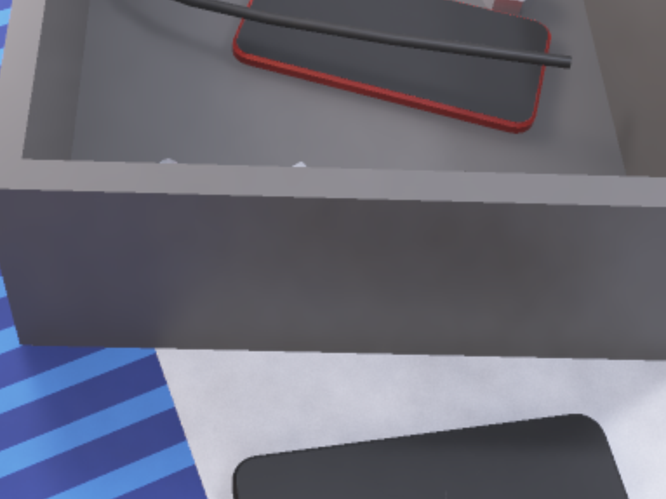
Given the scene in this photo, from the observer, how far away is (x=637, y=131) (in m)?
0.553

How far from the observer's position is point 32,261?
1.401 feet

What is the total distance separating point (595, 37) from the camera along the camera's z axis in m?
0.611

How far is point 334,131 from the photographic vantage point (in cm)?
56.3

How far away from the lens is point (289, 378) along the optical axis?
0.492m

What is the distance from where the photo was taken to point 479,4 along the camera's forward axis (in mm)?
621

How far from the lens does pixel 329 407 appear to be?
1.598ft
